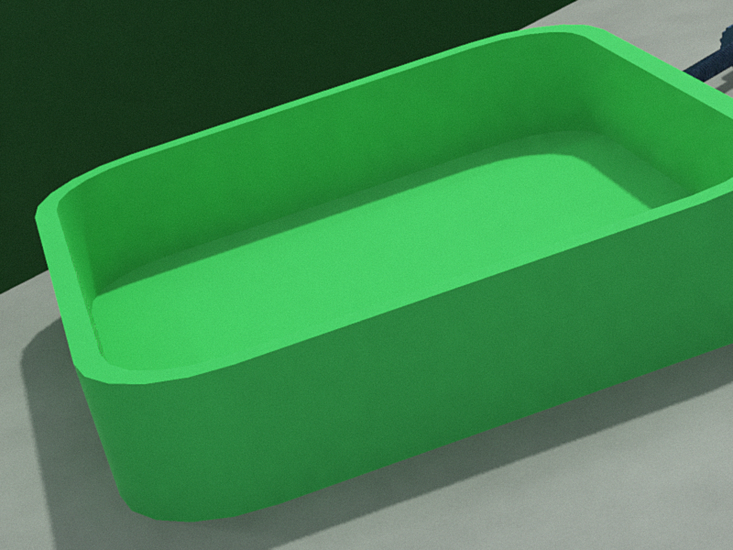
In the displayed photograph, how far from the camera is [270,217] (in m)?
0.745

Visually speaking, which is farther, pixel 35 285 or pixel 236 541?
pixel 35 285

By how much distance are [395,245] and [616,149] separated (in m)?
0.090

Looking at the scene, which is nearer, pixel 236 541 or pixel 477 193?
pixel 236 541

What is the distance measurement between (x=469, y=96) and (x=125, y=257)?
0.140 metres

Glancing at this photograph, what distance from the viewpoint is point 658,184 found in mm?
671

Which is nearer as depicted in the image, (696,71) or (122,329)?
(122,329)

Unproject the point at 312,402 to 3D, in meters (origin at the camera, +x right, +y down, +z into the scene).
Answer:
(-0.014, 0.033, 0.527)

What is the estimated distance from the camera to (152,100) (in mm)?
1071

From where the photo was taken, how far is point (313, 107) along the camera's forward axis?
73.6cm

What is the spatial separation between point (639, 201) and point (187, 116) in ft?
1.532

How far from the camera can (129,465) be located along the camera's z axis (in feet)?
1.780

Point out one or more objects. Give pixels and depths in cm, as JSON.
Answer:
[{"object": "bolt", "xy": [715, 60], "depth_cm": 75.0}]

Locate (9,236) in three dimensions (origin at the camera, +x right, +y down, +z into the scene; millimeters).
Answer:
(-181, -20, 1026)

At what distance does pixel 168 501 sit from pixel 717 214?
16.5cm

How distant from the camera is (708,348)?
21.59 inches

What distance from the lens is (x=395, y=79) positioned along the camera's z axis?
0.740 meters

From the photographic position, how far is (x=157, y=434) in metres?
0.530
